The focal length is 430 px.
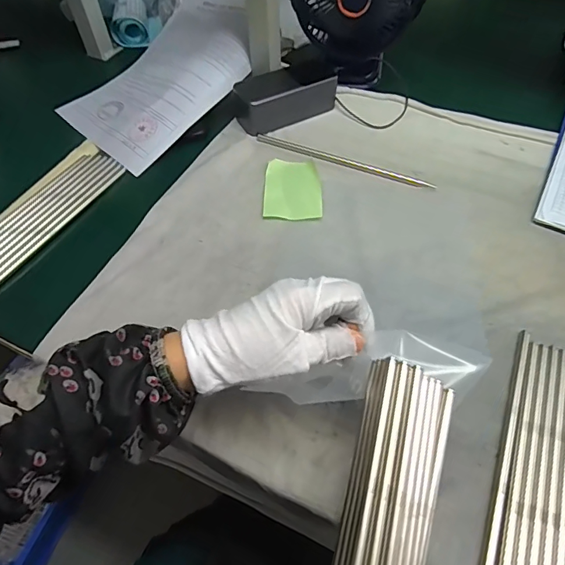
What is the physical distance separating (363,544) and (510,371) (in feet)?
0.670

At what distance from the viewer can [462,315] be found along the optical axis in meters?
0.388

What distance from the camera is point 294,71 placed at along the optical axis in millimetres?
566

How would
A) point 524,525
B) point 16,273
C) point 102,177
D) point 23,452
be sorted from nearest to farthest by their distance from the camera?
point 23,452 → point 524,525 → point 16,273 → point 102,177

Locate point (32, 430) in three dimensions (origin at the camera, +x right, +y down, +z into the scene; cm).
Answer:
(-14.2, 8.4, 24.1)

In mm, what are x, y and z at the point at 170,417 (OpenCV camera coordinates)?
(-69, 83, 263)

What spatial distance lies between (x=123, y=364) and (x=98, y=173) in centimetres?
35.4

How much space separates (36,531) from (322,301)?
0.942 m

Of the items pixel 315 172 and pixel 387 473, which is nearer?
pixel 387 473

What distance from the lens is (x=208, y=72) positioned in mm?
555

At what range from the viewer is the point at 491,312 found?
0.390 m

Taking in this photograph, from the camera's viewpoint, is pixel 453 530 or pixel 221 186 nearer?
pixel 453 530

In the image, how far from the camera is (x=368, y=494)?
9.54 inches

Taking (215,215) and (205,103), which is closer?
(215,215)

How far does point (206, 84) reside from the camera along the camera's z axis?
1.793 feet

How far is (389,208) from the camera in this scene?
0.454 m

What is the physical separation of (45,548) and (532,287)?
1040 mm

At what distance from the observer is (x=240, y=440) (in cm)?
33.1

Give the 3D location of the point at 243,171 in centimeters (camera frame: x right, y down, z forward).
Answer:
(-4.7, -13.3, 50.9)

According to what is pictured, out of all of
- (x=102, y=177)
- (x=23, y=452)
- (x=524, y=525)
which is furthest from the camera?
(x=102, y=177)

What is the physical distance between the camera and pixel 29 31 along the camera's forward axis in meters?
1.106

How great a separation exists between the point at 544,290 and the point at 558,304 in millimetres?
17

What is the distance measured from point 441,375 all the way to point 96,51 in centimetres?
70.0
